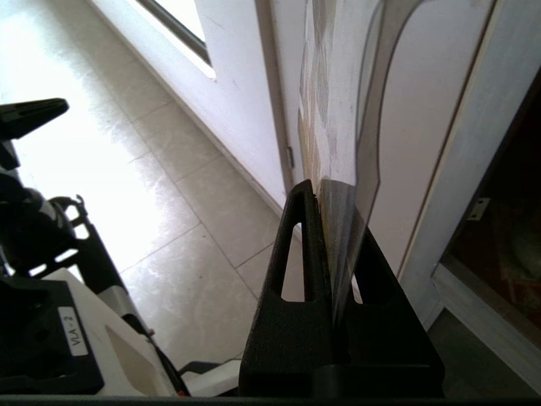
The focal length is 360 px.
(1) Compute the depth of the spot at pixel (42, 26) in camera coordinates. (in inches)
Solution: Depth: 120.0 in.
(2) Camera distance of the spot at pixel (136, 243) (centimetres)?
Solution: Close to 167.8 cm.
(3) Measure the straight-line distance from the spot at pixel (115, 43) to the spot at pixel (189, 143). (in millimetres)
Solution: About 1294 mm.
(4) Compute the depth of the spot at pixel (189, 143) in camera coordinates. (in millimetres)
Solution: 2002 mm from the camera.
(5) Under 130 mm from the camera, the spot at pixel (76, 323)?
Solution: No.
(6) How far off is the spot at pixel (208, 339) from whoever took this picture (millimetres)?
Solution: Roughly 1369 mm.
